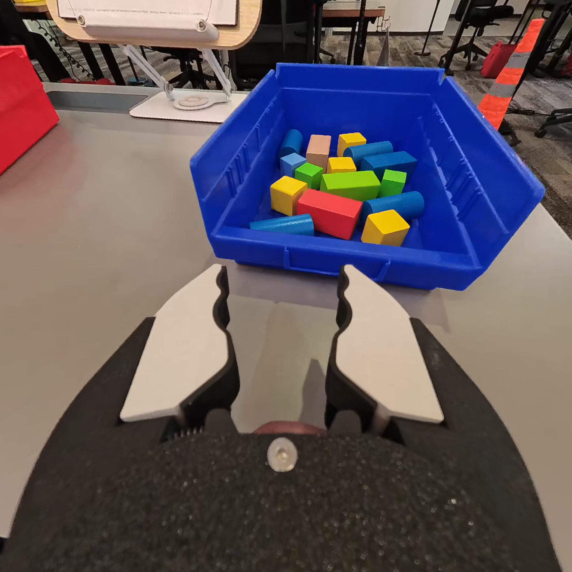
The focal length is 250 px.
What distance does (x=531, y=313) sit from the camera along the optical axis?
208mm

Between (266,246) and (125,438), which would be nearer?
(125,438)

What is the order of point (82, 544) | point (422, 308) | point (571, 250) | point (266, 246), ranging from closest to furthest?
1. point (82, 544)
2. point (266, 246)
3. point (422, 308)
4. point (571, 250)

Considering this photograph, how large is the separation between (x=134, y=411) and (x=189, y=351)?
0.02m

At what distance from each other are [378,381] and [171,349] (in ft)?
0.20

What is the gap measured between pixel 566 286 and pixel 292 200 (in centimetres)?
27.0

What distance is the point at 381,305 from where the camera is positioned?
0.10m

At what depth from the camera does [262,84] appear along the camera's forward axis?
0.921 feet

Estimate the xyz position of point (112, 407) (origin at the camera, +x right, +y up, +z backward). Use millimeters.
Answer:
(-43, -30, -61)

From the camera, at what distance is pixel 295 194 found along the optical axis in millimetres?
265

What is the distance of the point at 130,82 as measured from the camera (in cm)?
285.5

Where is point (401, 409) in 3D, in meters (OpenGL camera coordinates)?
(0.029, -0.031, -0.062)

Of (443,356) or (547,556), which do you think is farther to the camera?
(443,356)

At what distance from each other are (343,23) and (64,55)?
3.05 meters

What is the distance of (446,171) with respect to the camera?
239 mm

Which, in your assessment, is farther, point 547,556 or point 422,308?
point 422,308

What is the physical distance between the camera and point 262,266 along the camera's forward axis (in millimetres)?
241

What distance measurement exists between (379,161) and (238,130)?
0.18 meters

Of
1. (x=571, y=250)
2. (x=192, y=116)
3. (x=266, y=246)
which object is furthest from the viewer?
(x=192, y=116)

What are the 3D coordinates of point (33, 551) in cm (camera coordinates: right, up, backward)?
(-4.2, -4.4, -4.1)

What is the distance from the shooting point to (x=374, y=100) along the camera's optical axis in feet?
1.11

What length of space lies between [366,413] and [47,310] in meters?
0.27

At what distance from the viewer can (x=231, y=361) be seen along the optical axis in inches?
2.87
